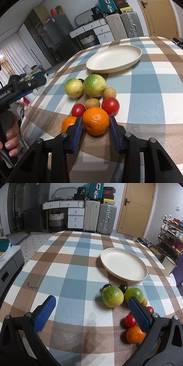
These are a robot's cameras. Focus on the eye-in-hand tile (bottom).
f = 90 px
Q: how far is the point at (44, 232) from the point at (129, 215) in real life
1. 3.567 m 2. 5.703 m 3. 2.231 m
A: 3
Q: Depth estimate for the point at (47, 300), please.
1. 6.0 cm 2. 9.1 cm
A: 2
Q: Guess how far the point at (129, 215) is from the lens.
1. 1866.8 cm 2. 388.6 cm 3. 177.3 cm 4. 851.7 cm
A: 3
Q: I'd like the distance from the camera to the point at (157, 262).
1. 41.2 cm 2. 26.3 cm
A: 1
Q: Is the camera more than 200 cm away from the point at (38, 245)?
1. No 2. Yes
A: 1
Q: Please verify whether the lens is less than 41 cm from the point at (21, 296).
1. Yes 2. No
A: 1
